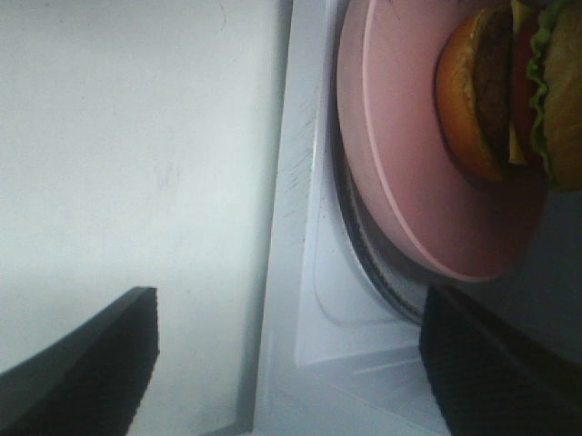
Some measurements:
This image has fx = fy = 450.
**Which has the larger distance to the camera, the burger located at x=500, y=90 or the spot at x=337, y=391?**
the burger located at x=500, y=90

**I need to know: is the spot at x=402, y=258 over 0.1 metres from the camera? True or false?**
true

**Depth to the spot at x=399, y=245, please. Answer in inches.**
approximately 9.3 inches

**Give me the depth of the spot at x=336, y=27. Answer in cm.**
approximately 23.1 centimetres

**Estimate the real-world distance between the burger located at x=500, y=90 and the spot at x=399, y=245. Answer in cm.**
approximately 10.1 centimetres

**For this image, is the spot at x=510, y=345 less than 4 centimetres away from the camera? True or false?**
false

